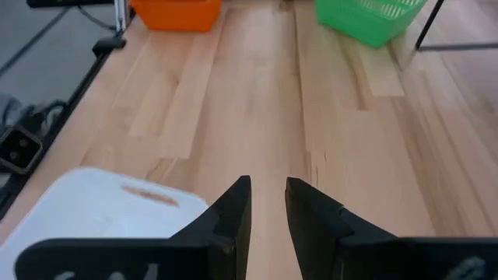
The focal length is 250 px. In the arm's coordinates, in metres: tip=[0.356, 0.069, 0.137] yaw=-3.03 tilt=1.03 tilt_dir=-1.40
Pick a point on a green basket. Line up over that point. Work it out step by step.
Green basket: at (372, 20)
Where the gripper would land: (275, 266)
Offset right in the picture ≈ 0.165 m
Offset up in the picture ≈ 0.325 m
Picture right, in the arm's axes = (cos(yaw), sin(yaw)) = (cos(-3.03), sin(-3.03)) = (-0.994, -0.111)
Picture up, in the arm's axes = (-sin(yaw), cos(yaw)) = (0.111, -0.994)
Move = offset right × picture right + offset up × picture up = 0.165 × (-0.994, -0.111) + 0.325 × (0.111, -0.994) = (-0.128, -0.341) m
New position = tip + move = (0.356, 0.069) + (-0.128, -0.341) = (0.228, -0.272) m
Distance to move = √((-0.128)² + (-0.341)²) = 0.364 m
Lined up already (within 0.02 m)? 0.364 ≥ 0.02, so no
